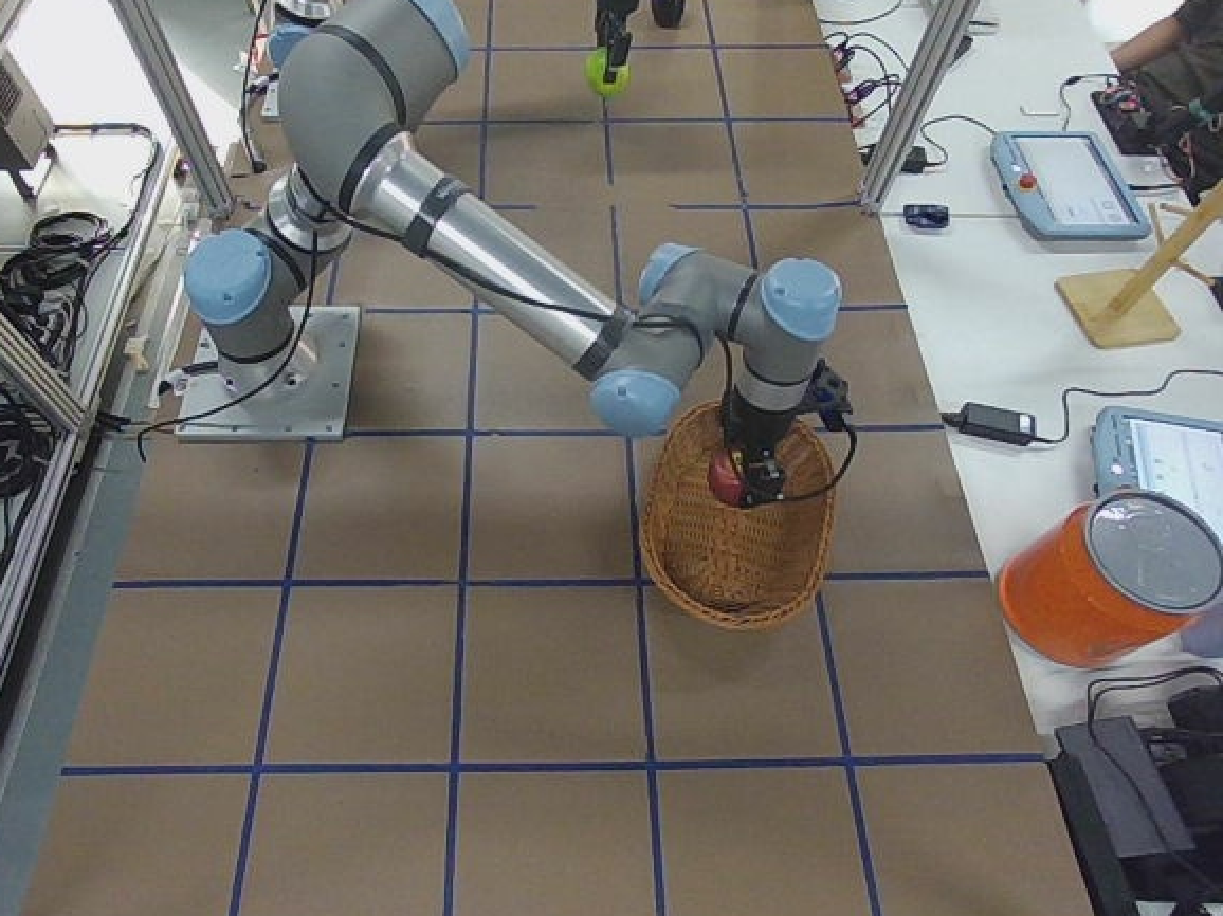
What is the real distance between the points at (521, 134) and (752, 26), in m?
0.613
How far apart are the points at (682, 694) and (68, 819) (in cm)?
74.8
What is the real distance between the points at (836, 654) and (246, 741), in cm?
75.2
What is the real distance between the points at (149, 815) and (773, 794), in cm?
74.0
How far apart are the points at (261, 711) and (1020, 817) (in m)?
0.920
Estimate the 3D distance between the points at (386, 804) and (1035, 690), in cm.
87.1
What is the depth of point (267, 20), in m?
1.332
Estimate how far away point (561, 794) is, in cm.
93.1
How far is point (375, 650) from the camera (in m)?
1.021
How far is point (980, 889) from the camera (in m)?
0.876
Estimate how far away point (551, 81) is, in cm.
161.2
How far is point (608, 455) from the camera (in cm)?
116.1
